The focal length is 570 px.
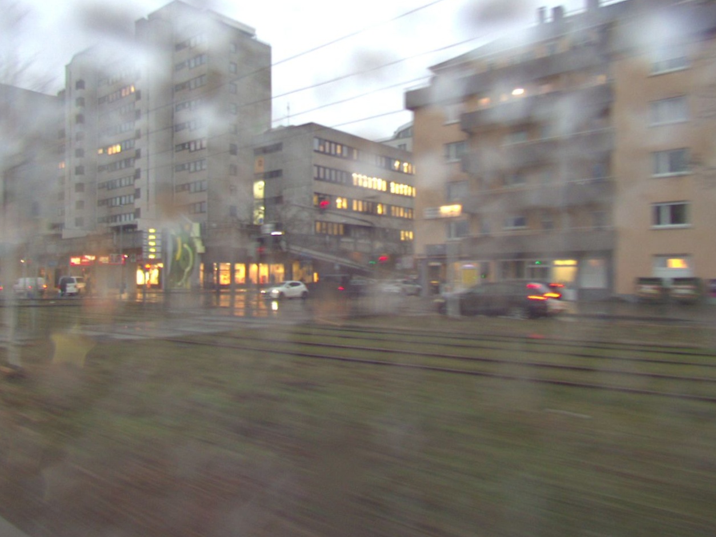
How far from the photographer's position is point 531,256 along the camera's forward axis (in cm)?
3796

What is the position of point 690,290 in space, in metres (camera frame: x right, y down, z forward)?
(16.78, 1.07, 30.57)

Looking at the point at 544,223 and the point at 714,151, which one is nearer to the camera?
the point at 714,151

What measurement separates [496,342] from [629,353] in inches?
119

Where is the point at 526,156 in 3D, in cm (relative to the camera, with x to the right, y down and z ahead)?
(1045, -685, 3658)

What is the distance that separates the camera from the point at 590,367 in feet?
32.0

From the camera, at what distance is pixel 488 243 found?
3800 cm

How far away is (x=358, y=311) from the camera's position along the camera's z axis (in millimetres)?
20682

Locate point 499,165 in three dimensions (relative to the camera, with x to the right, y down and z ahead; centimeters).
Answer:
(905, -649, 3761)

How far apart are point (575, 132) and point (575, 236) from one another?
641cm

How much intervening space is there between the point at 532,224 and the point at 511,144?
17.9 ft

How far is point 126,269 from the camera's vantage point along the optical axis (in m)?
63.6

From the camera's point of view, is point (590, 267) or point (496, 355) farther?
point (590, 267)

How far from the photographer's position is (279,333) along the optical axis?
52.5ft

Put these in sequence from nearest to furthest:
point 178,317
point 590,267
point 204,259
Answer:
point 178,317 < point 590,267 < point 204,259

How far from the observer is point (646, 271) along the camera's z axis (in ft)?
107

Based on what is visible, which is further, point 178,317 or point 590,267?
point 590,267

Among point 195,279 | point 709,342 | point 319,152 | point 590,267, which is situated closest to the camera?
point 709,342

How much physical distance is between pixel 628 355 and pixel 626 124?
2610 cm

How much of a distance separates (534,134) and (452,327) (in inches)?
967

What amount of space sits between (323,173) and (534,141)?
132ft

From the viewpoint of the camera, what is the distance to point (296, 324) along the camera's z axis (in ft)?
61.4

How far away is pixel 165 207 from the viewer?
77345mm
